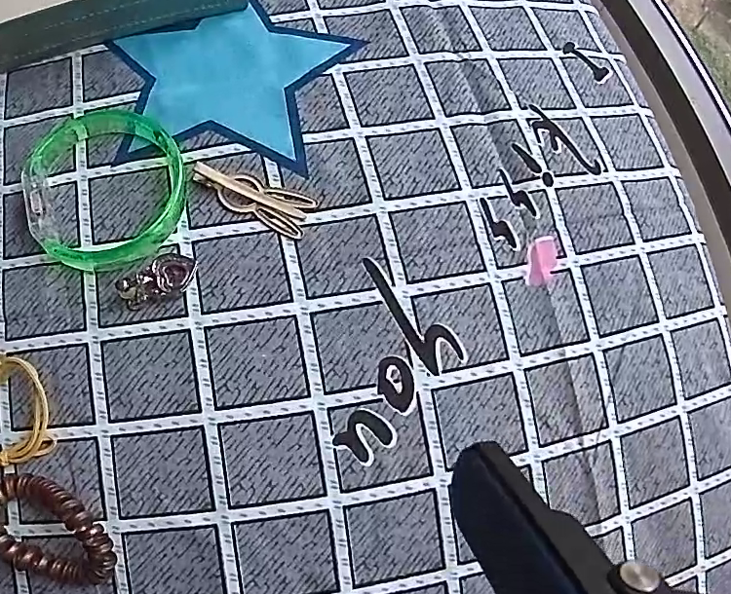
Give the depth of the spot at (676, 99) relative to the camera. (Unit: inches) Roughly 33.3 inches.
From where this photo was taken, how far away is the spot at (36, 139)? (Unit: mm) Roughly 249 millimeters.
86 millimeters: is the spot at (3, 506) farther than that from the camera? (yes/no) Yes.
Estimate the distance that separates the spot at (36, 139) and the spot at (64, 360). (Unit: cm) Roughly 11.3 centimeters.
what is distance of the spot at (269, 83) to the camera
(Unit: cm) Roughly 27.6 centimeters.
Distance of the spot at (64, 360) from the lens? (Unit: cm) Roughly 22.1 centimeters.
